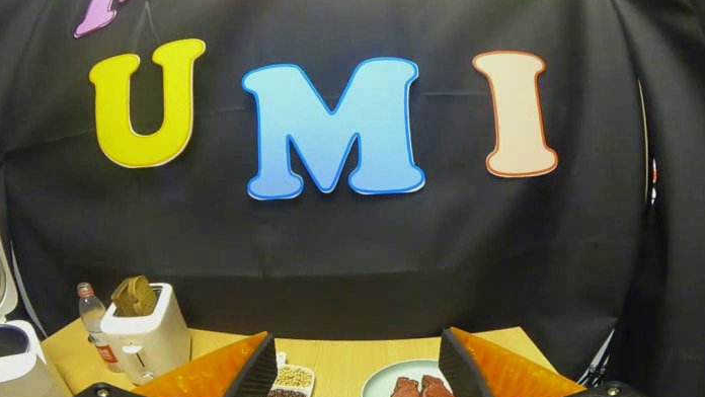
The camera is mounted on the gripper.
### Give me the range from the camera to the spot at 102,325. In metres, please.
Around 0.391 m

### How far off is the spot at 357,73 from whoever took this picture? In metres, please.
Around 0.593 m

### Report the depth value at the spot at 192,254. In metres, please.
Around 0.633 m

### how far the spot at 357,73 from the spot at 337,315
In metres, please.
Around 0.560 m

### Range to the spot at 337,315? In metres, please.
Around 0.642 m

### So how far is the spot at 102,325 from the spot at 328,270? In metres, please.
Around 0.460 m

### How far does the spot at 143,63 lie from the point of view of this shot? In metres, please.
Around 0.576 m

